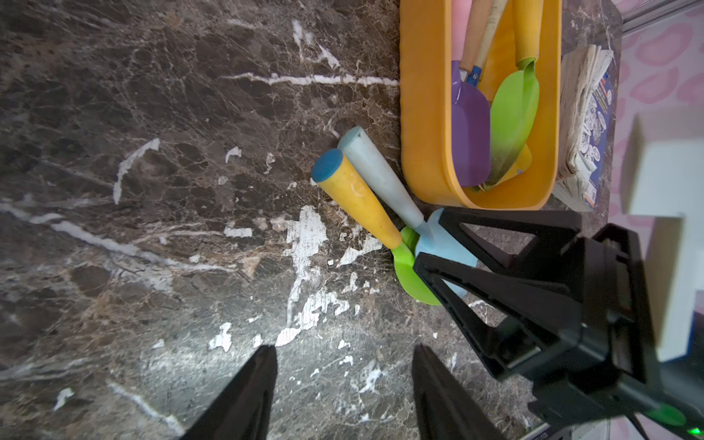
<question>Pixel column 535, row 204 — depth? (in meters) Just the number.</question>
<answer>0.236</answer>
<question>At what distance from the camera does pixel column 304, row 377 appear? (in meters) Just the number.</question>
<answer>0.201</answer>
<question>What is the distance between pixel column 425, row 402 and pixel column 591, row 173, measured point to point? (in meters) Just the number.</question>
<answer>0.440</answer>
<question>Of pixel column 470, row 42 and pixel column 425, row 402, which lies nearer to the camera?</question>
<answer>pixel column 425, row 402</answer>
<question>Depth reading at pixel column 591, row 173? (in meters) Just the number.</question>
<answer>0.352</answer>
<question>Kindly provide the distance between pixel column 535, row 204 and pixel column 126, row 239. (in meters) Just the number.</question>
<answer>0.326</answer>
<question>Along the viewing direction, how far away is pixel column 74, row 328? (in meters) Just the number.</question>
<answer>0.136</answer>
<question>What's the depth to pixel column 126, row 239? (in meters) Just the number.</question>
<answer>0.145</answer>
